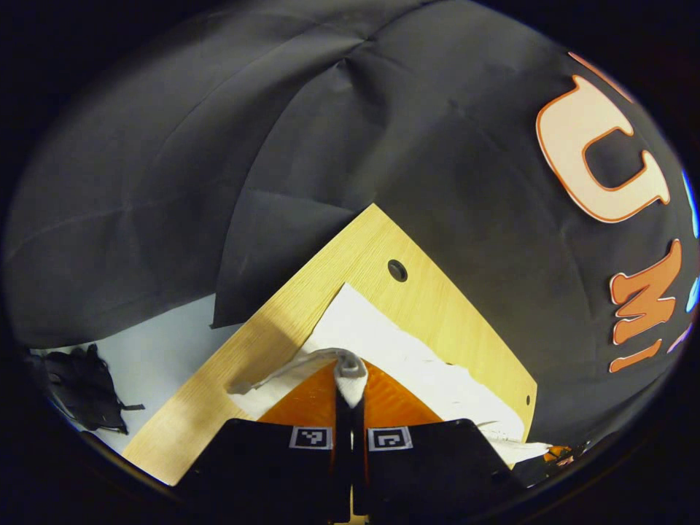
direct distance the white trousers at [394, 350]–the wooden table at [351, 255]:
22.7cm
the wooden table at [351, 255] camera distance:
46.9cm
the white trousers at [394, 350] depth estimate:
39.4cm
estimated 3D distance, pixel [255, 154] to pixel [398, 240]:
42.6cm
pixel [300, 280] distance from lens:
37.1cm
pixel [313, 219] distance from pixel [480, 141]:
46.6cm
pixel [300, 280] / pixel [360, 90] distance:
43.7cm
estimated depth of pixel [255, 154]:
43.3cm
